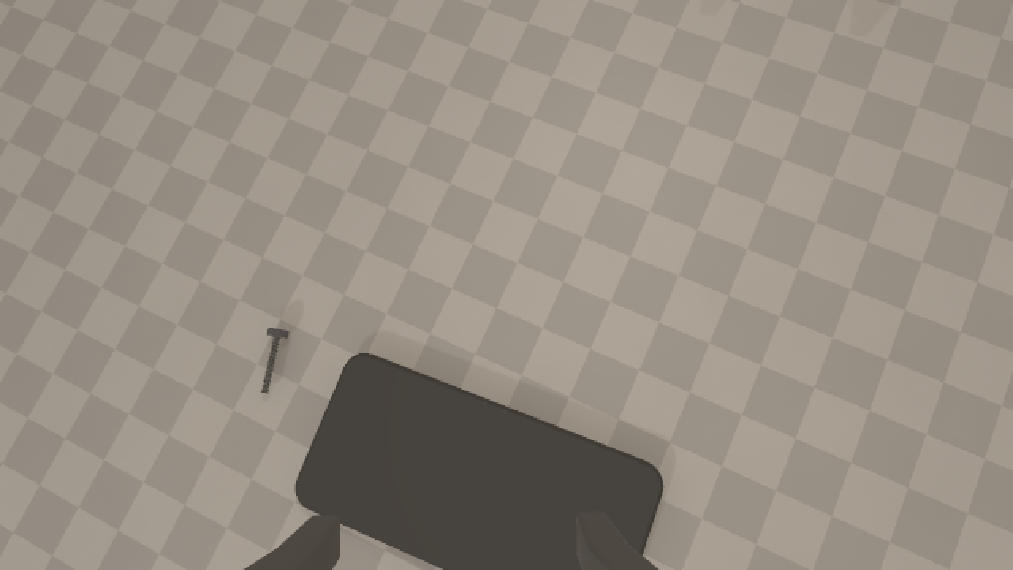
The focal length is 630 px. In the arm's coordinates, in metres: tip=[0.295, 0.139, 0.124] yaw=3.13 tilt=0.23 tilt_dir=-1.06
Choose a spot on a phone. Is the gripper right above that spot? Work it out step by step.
Phone: at (464, 474)
Going straight down, the gripper lands at: (507, 487)
Error right in the image ≈ -0.018 m
Error up in the image ≈ 0.005 m
Image right, in the arm's axes = (cos(yaw), sin(yaw)) = (cos(3.13), sin(3.13)) = (-1.000, 0.012)
Image up, in the arm's axes = (-sin(yaw), cos(yaw)) = (-0.012, -1.000)
Move = error right × image right + error up × image up = -0.018 × (-1.000, 0.012) + 0.005 × (-0.012, -1.000) = (0.018, -0.005) m
Target = tip + move = (0.295, 0.139) + (0.018, -0.005) = (0.313, 0.134) m
Length of the move = √(0.018² + (-0.005)²) = 0.019 m
Lined up (within 0.02 m)? 0.019 < 0.02, so yes
